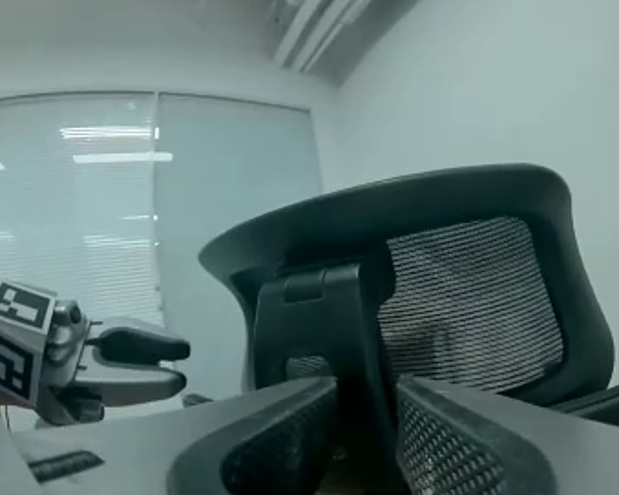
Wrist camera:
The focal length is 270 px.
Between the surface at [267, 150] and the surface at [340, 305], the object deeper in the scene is the surface at [267, 150].
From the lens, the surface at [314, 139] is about 193 cm away.
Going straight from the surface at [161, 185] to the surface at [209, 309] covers 73 cm.
